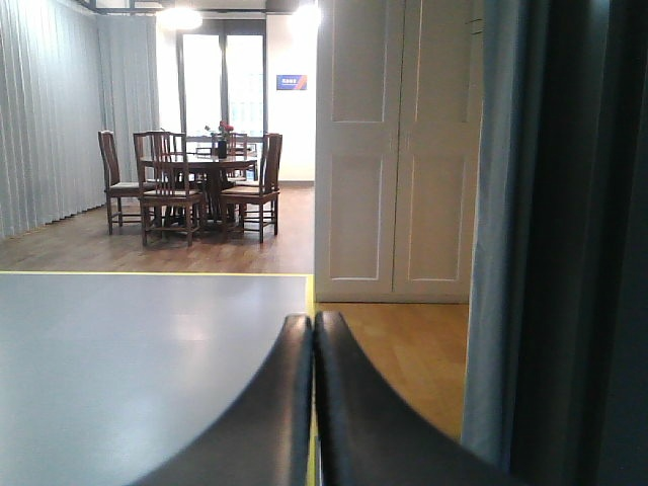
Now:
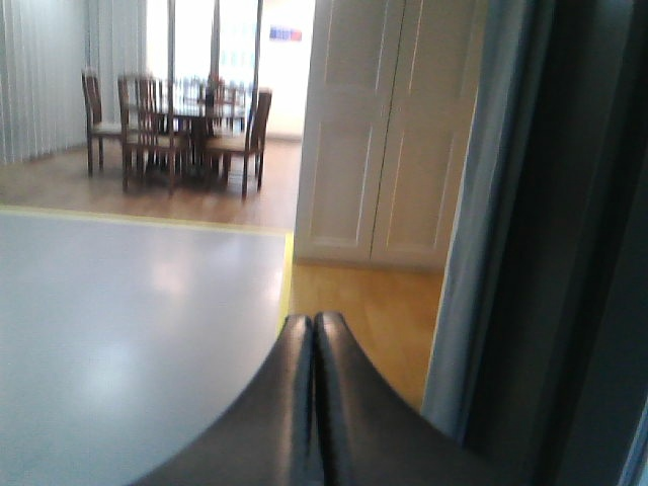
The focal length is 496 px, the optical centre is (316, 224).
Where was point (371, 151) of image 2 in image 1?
[383, 183]
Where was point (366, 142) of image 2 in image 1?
[377, 174]
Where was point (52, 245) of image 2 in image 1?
[74, 302]
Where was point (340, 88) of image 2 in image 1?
[348, 124]
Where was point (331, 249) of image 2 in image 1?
[352, 285]
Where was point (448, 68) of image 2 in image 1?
[452, 95]
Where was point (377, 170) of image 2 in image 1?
[391, 201]
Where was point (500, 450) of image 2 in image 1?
[549, 473]
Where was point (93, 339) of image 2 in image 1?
[117, 392]
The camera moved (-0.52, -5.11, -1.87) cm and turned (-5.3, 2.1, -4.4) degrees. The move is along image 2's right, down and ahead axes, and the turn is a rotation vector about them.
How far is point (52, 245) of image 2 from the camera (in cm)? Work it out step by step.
In image 1: (74, 302)
Lens distortion: small
With the camera's turn undone = (74, 302) rotated by (5.3, -2.1, 4.4) degrees = (50, 237)
Shift in y = 237 - 245 = -8 px, too small to triangulate
Depth ≈ 299.0 cm
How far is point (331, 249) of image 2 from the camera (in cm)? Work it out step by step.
In image 1: (352, 285)
Lens distortion: small
With the camera's turn undone = (352, 285) rotated by (5.3, -2.1, 4.4) degrees = (331, 241)
Shift in y = 241 - 249 = -8 px, too small to triangulate
Depth ≈ 280.1 cm
